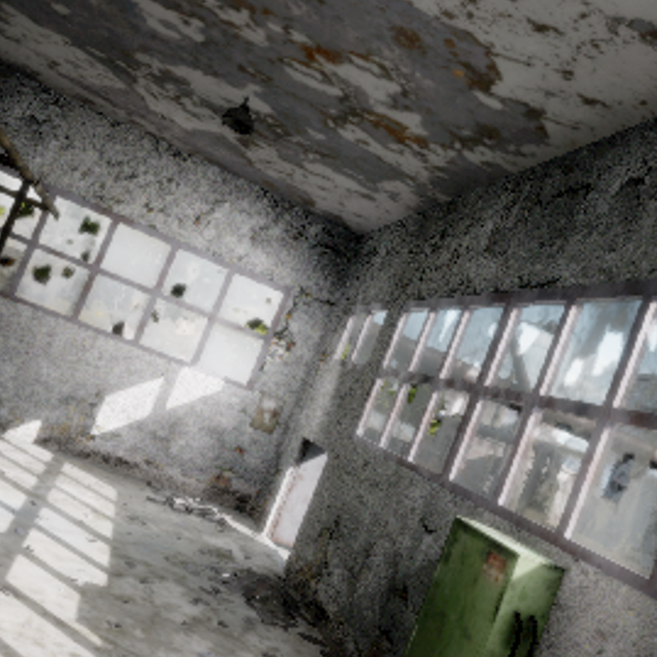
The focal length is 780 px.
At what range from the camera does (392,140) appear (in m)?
11.5

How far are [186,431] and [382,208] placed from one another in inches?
256

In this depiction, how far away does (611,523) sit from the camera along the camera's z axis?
44891 mm

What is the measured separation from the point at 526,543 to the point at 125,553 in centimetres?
644

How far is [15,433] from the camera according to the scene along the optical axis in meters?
16.5

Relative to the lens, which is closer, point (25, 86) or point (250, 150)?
point (250, 150)

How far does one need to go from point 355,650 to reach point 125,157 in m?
11.7

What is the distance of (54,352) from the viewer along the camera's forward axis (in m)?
16.7

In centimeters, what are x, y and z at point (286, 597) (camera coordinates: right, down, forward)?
(-58, 395, 1130)

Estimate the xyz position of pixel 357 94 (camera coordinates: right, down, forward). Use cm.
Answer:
(42, -303, 1034)

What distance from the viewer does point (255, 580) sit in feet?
38.0

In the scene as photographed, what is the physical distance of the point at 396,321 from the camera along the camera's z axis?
520 inches

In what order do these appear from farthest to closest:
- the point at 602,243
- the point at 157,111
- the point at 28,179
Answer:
1. the point at 157,111
2. the point at 28,179
3. the point at 602,243

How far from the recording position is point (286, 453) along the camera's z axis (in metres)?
16.6

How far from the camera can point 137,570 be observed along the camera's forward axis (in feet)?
34.7

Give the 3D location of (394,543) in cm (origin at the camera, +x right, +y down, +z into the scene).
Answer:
(84, 270, 958)

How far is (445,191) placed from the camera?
501 inches

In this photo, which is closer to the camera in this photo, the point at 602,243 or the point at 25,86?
the point at 602,243

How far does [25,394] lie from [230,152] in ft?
21.4

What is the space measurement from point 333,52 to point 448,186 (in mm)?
3663

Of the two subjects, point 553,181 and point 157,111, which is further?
point 157,111

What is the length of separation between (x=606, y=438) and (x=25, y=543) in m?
7.31

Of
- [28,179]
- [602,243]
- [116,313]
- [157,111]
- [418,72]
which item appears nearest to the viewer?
[602,243]
